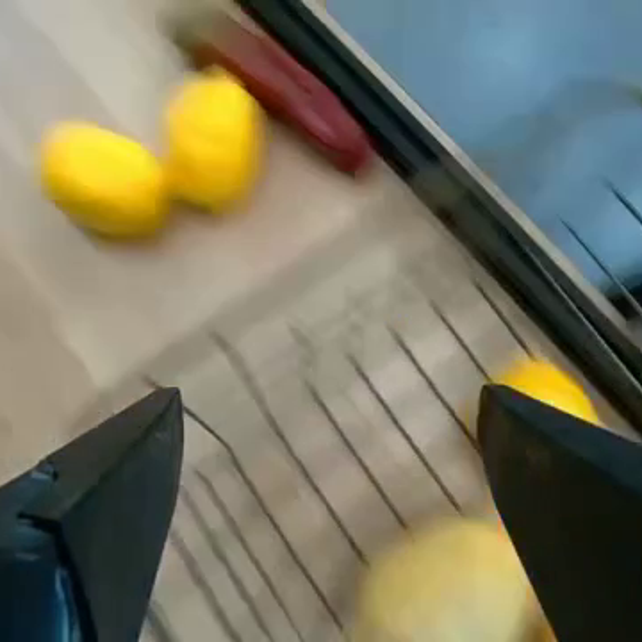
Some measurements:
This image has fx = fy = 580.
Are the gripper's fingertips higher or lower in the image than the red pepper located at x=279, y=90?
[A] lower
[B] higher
[A]
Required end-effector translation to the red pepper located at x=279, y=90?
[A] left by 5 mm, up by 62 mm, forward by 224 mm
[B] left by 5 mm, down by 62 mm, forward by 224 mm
[A]
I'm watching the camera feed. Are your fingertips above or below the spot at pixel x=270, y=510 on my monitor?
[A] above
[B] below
[A]
